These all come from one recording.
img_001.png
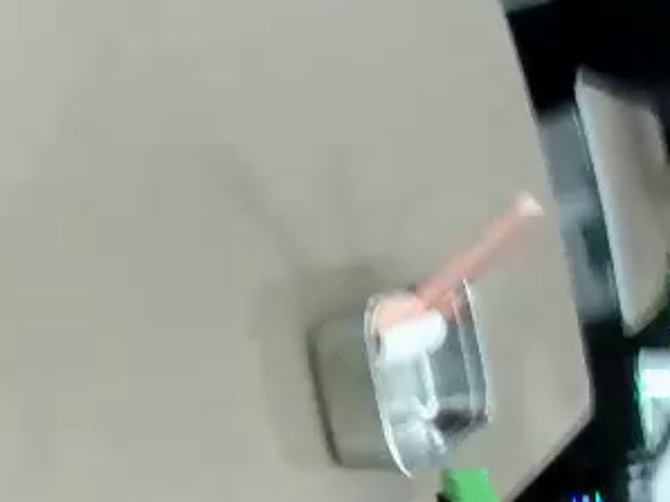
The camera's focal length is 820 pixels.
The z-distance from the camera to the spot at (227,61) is 55.5 centimetres.
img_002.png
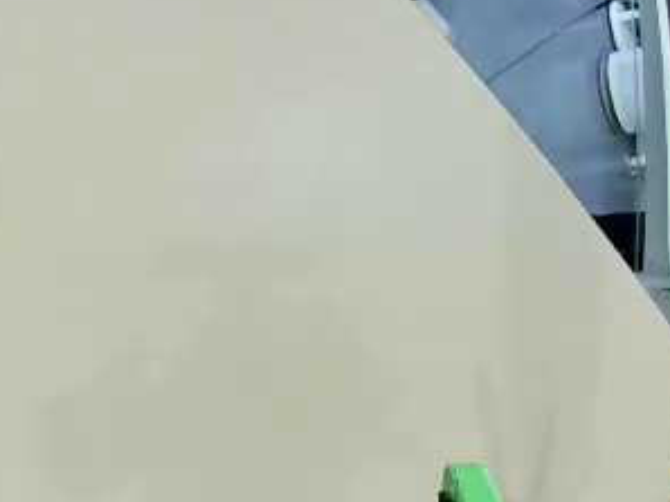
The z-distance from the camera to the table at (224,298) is 40.7 centimetres.
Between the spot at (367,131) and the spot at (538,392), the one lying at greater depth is the spot at (538,392).
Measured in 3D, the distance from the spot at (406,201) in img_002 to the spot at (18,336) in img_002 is 30.8 centimetres.
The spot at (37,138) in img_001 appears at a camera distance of 40.1 centimetres.
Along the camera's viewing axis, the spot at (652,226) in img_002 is 130.4 centimetres out.
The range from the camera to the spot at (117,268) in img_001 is 43.1 centimetres.
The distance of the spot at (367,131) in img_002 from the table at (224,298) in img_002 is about 17.5 centimetres.
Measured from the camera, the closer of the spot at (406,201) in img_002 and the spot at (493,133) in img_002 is the spot at (406,201) in img_002.
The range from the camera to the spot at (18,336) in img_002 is 31.1 centimetres.
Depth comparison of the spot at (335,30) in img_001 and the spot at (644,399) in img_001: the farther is the spot at (644,399) in img_001.
